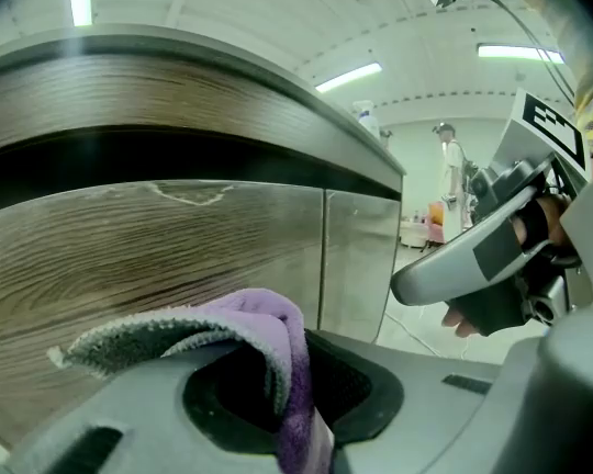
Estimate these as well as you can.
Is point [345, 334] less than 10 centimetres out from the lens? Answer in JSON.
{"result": false}
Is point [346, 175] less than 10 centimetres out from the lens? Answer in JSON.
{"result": false}
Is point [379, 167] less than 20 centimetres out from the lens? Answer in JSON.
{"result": false}
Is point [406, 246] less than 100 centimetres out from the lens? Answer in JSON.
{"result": false}
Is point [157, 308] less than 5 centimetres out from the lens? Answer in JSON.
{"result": false}
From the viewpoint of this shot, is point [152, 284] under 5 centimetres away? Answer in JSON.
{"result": false}
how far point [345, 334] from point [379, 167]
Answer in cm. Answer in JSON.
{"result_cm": 32.2}
